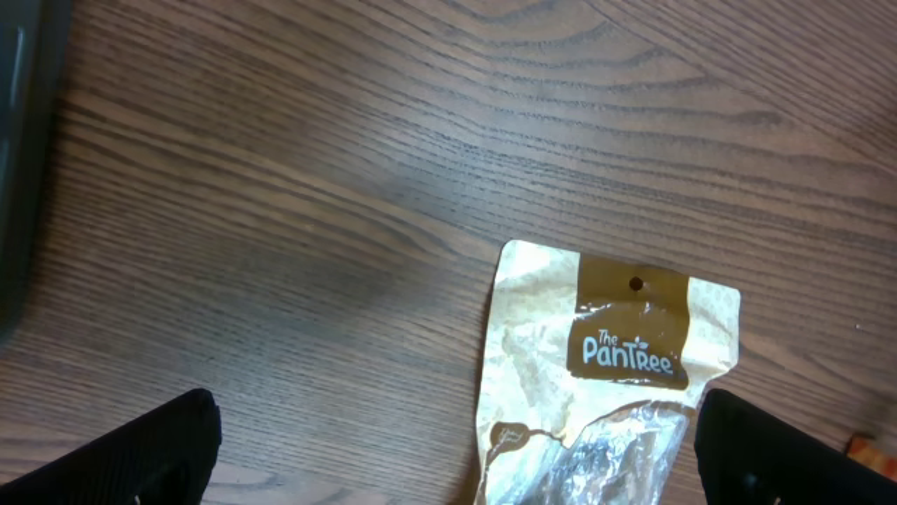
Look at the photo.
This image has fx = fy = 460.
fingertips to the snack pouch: 18.7 centimeters.
